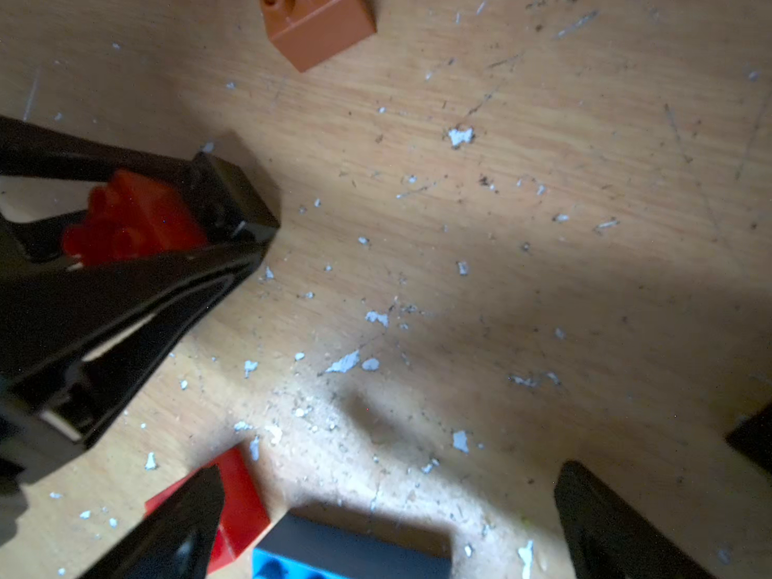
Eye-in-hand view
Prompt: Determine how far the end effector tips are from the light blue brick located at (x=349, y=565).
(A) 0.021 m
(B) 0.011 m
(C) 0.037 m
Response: C

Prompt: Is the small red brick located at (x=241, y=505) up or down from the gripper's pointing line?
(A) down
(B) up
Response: A

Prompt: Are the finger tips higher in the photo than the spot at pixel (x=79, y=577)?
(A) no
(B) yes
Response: B

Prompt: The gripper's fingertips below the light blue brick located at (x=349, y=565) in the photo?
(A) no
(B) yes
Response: A

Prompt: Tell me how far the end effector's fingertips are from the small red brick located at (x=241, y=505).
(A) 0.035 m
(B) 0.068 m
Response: B

